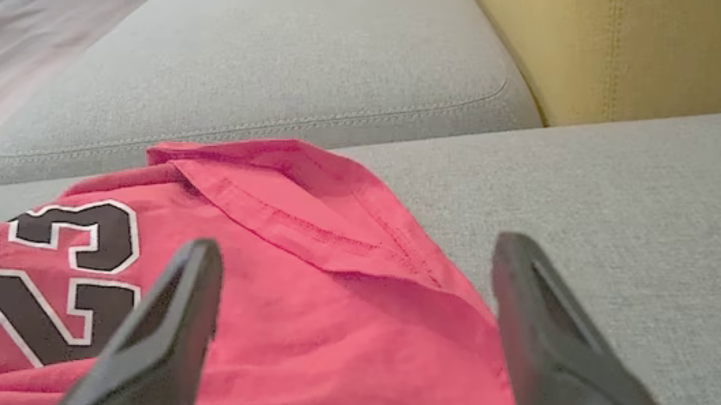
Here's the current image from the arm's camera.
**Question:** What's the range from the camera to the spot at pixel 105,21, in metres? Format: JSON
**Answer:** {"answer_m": 2.781}

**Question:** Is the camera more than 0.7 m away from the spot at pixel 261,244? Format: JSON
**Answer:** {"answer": false}

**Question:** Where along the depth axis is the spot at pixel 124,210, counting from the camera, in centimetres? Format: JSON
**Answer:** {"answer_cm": 30.3}

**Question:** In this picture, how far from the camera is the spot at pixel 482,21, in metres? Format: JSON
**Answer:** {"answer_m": 0.812}

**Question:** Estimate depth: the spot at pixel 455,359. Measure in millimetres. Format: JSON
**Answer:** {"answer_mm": 229}

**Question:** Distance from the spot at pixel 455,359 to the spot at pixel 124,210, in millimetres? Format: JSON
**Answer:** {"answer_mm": 165}

